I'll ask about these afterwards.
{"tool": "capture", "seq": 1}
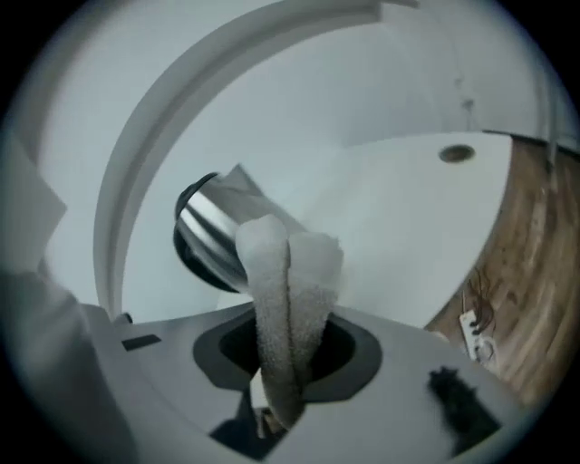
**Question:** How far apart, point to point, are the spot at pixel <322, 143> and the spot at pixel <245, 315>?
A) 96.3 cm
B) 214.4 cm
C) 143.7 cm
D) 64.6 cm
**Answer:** D)

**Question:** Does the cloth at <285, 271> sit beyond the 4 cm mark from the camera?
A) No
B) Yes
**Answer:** B)

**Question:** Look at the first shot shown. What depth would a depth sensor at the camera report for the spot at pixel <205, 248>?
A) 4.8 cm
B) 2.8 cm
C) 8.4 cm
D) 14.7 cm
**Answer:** D)

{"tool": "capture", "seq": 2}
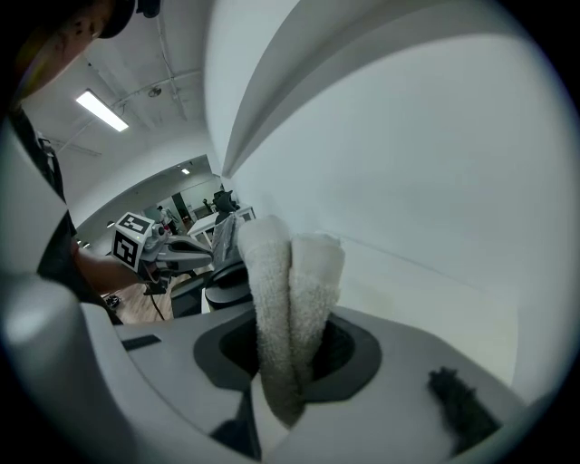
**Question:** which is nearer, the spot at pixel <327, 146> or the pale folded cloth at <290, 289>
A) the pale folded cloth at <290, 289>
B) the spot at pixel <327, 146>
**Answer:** A)

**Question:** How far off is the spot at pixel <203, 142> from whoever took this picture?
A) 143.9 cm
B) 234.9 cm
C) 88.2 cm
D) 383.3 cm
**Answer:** B)

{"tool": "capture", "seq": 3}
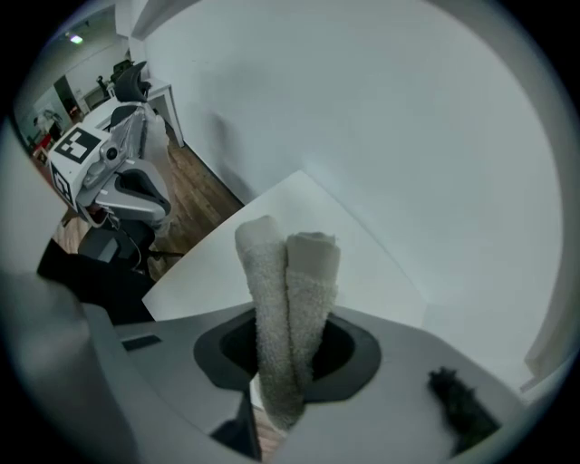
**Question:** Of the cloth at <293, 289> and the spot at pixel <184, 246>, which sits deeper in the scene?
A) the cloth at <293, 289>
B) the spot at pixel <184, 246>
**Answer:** B)

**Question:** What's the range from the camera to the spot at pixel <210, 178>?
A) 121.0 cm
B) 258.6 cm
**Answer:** A)

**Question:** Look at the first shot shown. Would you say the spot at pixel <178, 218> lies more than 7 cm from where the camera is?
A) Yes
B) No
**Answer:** A)

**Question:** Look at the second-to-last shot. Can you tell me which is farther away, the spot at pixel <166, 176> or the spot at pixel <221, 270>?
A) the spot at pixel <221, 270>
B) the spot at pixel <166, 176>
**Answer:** B)

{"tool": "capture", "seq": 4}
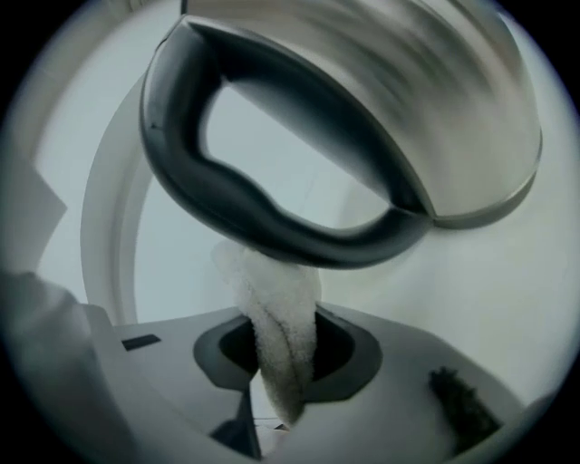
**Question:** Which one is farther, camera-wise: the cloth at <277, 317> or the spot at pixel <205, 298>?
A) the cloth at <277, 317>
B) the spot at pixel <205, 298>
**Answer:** B)

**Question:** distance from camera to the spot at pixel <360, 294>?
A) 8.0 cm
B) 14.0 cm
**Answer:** B)

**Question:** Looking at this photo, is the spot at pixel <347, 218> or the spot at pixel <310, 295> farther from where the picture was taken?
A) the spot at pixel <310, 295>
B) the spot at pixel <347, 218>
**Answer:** B)

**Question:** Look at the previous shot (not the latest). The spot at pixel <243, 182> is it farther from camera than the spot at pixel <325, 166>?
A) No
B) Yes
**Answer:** B)

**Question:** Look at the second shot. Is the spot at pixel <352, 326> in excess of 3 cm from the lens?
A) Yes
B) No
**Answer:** A)

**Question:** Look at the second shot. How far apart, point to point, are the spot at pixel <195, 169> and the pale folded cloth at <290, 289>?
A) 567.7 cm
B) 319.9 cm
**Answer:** A)

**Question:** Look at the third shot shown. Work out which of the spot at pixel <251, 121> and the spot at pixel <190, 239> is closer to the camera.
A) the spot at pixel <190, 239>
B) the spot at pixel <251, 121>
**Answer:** B)

